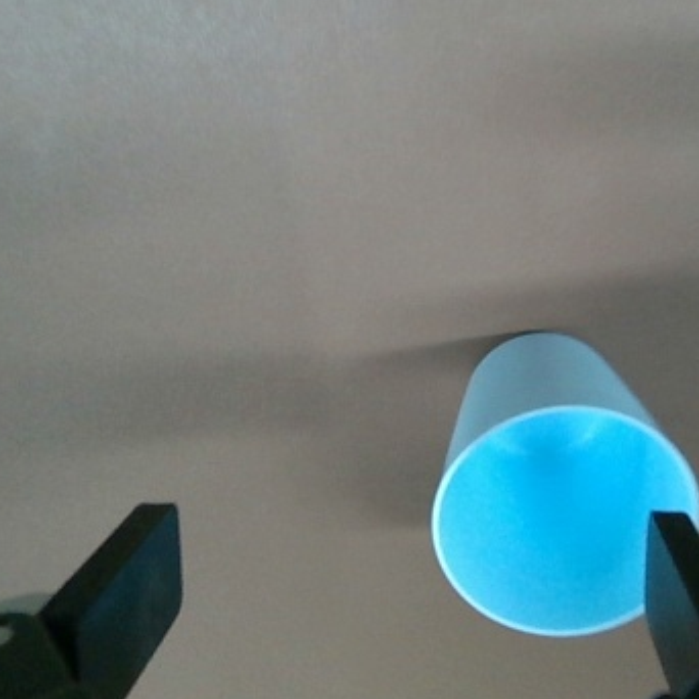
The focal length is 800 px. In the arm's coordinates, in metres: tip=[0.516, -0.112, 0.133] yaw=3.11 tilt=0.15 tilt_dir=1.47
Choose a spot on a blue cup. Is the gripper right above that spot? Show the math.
Blue cup: at (561, 464)
Where the gripper would land: (440, 331)
Gap right in the picture ≈ 0.046 m
Gap up in the picture ≈ -0.054 m
Picture right, in the arm's axes = (cos(yaw), sin(yaw)) = (cos(3.11), sin(3.11)) = (-1.000, 0.032)
Picture up, in the arm's axes = (-sin(yaw), cos(yaw)) = (-0.032, -1.000)
Move = gap right × picture right + gap up × picture up = 0.046 × (-1.000, 0.032) + (-0.054) × (-0.032, -1.000) = (-0.044, 0.055) m
Goal = tip + move = (0.516, -0.112) + (-0.044, 0.055) = (0.472, -0.057) m
Distance to move = √((-0.044)² + 0.055²) = 0.070 m
Lined up (within 0.02 m)? 0.070 ≥ 0.02, so no
